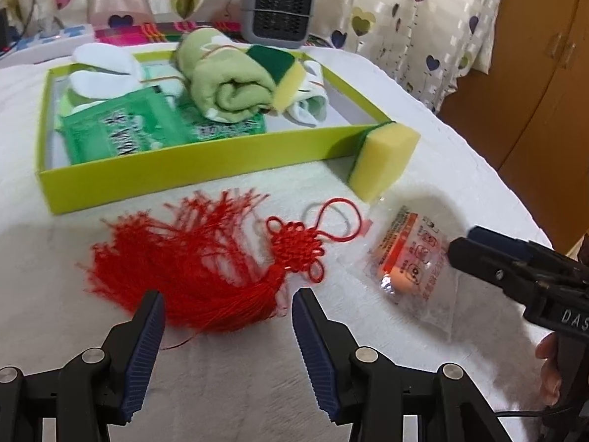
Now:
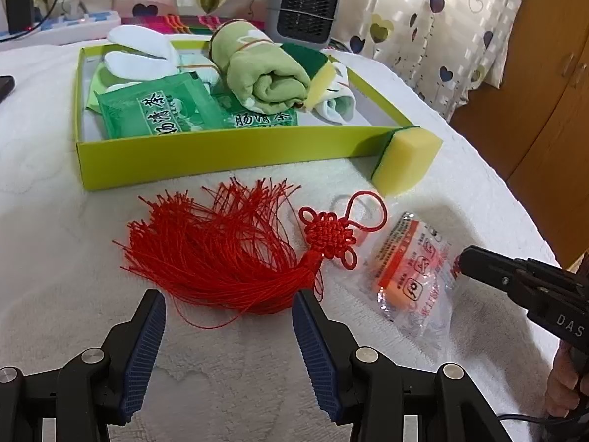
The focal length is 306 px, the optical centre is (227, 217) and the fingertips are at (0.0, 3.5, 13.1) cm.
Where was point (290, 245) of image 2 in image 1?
[254, 258]
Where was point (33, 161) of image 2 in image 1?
[5, 188]
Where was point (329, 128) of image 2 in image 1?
[299, 131]
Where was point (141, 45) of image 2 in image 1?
[104, 63]
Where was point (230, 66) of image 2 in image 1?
[193, 76]
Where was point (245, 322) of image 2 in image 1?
[206, 340]
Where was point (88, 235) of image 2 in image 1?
[55, 260]
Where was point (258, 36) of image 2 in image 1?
[221, 42]
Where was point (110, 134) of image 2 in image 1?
[74, 156]
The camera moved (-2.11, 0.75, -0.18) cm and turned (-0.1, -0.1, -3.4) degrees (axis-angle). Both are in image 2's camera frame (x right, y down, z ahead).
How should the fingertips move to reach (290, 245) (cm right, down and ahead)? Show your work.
In image 1: (254, 258)
Lens distortion: small
Corrected for the turn = (254, 258) rotated by (0.1, 0.1, 3.4) degrees = (252, 259)
Disparity in x = 252 − 290 = -38 px
Pixels from centre = 252 − 227 = 25 px
Depth = (focal length × move right − pixels from centre × move ahead) / disparity = (306 × (-2.11) − 25 × (-0.18)) / (-38) = (-645.66 − (-4.5)) / (-38) = -641.16 / (-38) = 16.9 cm
Right of the camera = (x − centre x) × depth / focal length = (290 − 227) × 16.9 / 306 = 3.5 cm
Down from the camera = (y − centre y) × depth / focal length = (245 − 217) × 16.9 / 306 = 1.5 cm
Offset = (right, down, depth) − fingertips = (3.5, 1.5, 16.9) − (0.0, 3.5, 13.1) = (3.5, -2.0, 3.8) cm
Between the fingers? no
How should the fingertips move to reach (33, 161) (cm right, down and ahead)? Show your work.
In image 1: (5, 188)
Lens distortion: too large to triangulate
Depth ≈ 17.1 cm
Right of the camera ≈ -12.8 cm
Down from the camera ≈ -3.7 cm
Offset = (right, down, depth) − fingertips = (-12.8, -3.7, 17.1) − (0.0, 3.5, 13.1) = (-12.8, -7.2, 4.0) cm
Between the fingers? no
